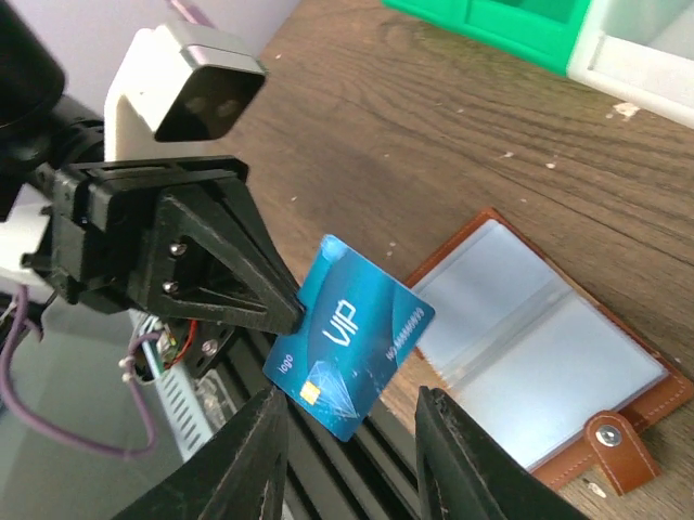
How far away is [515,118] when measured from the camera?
32.3 cm

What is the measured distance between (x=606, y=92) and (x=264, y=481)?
297 mm

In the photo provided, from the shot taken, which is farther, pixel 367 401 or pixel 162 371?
pixel 162 371

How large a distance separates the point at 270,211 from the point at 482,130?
0.736ft

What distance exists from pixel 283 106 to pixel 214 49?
376 millimetres

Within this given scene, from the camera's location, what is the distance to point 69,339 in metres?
0.587

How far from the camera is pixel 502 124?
0.327 m

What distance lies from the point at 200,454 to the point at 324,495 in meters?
0.260

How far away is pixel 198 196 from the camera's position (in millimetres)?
188

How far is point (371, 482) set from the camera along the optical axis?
0.901 feet

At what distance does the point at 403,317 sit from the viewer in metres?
0.164

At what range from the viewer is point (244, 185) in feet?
0.705

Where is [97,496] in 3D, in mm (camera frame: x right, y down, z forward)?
(-248, 237, 419)

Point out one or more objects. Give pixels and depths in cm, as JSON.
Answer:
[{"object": "card holder", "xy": [543, 362], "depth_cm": 23.2}, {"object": "blue credit card", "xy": [349, 338], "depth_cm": 17.6}, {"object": "table", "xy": [434, 141], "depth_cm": 35.9}]

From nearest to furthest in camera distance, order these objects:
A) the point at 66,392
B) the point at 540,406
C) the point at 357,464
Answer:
the point at 540,406
the point at 357,464
the point at 66,392

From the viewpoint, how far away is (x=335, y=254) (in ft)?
0.564

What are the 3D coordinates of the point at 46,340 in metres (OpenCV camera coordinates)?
(-0.450, 0.122, 0.630)

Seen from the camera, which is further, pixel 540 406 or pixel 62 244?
pixel 540 406
